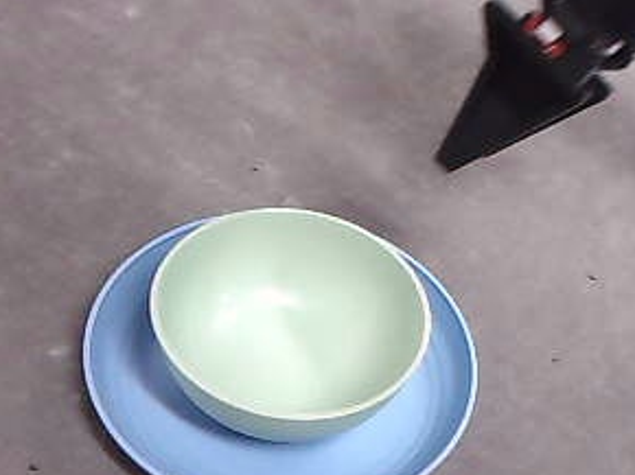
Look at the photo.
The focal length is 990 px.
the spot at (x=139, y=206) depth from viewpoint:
0.619 meters.
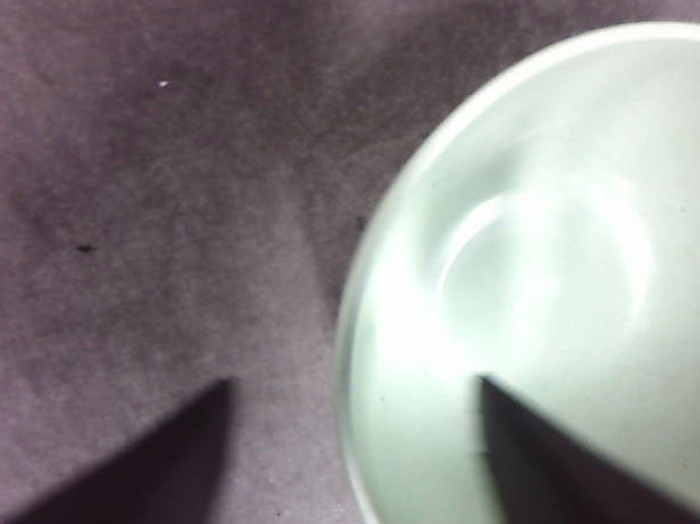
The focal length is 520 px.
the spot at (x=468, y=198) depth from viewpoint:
0.148 meters.
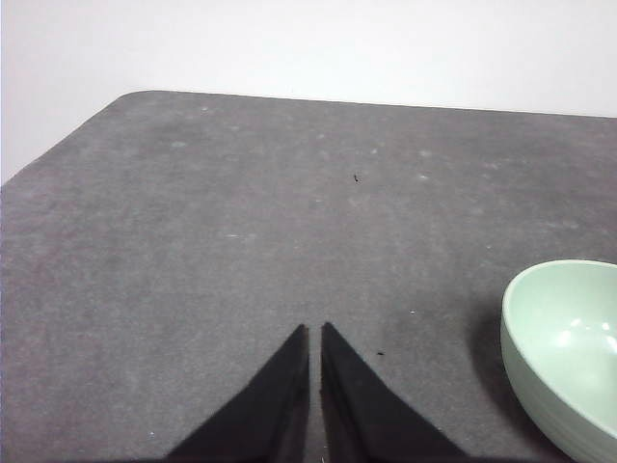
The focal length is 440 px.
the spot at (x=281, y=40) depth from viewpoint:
0.661 meters.
